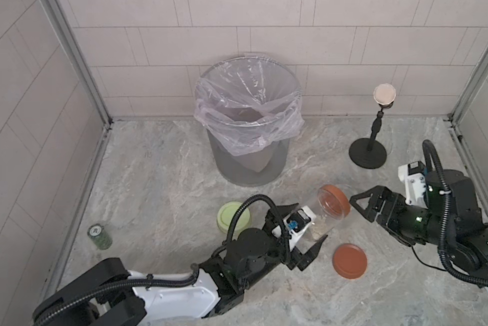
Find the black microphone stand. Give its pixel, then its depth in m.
(360, 148), 1.149 m
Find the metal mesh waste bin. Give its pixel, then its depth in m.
(228, 165), 1.073 m
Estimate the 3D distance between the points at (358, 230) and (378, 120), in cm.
30.6
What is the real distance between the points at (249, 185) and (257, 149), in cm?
21.1
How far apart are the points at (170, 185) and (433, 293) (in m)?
0.731
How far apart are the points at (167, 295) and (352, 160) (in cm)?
74.1
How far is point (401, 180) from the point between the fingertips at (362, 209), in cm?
9.8
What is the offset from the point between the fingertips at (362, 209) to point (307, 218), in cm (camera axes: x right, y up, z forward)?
-12.1, -0.3, -7.6
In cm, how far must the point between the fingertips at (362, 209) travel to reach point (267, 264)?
22.2
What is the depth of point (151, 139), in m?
1.168
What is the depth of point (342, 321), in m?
0.824
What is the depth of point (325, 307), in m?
0.843
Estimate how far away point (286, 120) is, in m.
0.867
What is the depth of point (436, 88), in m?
1.184
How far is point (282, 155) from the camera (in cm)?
110.7
